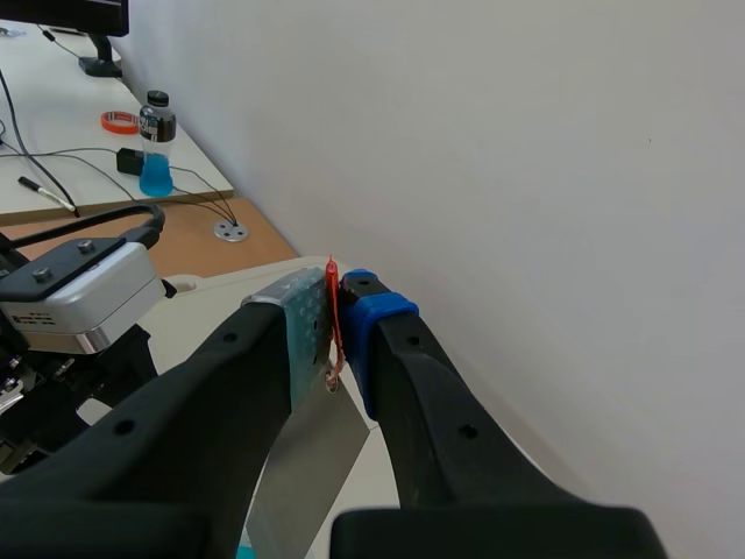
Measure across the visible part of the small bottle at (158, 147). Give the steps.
Real span ~ 22.6 cm
Edge pixels: (158, 91), (158, 196)
Apparent span = 196 - 91 = 105 px
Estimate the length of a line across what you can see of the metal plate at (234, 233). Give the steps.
Real span ~ 7.6 cm
Edge pixels: (213, 228), (248, 235)
Apparent span = sqrt((248 - 213)**2 + (235 - 228)**2) = 36 px
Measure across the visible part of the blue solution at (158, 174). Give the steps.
Real span ~ 5.9 cm
Edge pixels: (141, 174), (170, 174)
Apparent span = 170 - 141 = 29 px
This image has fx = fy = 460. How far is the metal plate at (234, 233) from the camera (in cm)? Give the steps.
Distance = focal length * real span / apparent span = 460 * 7.6 / 36 = 97.1 cm
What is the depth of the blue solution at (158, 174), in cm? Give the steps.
Distance = focal length * real span / apparent span = 460 * 5.9 / 29 = 93.6 cm
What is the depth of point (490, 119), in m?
0.597
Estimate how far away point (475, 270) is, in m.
0.677
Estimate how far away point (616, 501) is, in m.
0.595
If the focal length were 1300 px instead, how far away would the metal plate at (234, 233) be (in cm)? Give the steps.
Distance = focal length * real span / apparent span = 1300 * 7.6 / 36 = 274.4 cm
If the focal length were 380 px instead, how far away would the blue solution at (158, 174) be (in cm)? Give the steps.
Distance = focal length * real span / apparent span = 380 * 5.9 / 29 = 77.3 cm
